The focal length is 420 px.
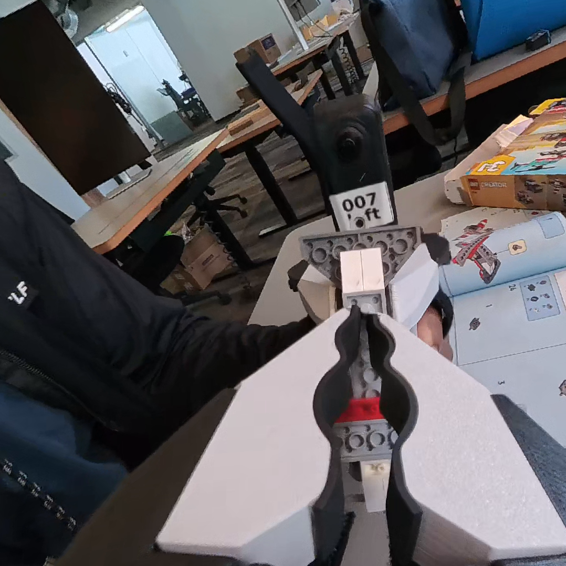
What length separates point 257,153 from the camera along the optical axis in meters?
2.937

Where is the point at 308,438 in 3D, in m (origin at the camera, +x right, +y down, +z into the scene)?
(0.005, 0.031, 0.080)

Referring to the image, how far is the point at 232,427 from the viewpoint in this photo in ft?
0.279

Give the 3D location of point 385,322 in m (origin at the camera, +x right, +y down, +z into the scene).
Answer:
(0.030, 0.012, 0.120)

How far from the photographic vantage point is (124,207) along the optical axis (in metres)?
2.048

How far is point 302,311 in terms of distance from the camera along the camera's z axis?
0.562 metres

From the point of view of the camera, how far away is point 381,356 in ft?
0.398

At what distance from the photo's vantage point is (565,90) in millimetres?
1127

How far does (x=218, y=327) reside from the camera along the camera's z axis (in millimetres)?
438

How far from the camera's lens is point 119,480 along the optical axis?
37.4 cm

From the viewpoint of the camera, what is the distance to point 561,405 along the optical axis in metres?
0.261

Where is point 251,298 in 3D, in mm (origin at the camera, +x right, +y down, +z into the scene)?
(-161, 114, 2579)
